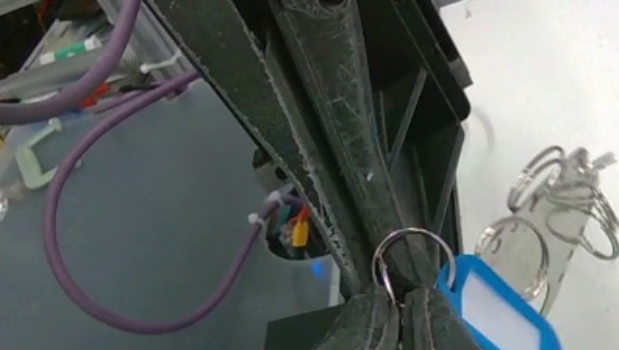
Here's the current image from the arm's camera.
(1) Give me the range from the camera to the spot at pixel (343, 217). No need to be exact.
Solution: Approx. 16 cm
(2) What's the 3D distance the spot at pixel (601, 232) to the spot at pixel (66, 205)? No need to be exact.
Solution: Approx. 52 cm
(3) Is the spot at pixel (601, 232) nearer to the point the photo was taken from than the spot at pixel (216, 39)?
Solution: No
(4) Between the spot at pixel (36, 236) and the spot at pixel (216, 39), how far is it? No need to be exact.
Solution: Approx. 57 cm
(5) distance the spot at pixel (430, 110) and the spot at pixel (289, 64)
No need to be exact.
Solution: Approx. 5 cm
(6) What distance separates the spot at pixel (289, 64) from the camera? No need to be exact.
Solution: Approx. 18 cm
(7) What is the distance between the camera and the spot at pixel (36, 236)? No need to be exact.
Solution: Approx. 69 cm
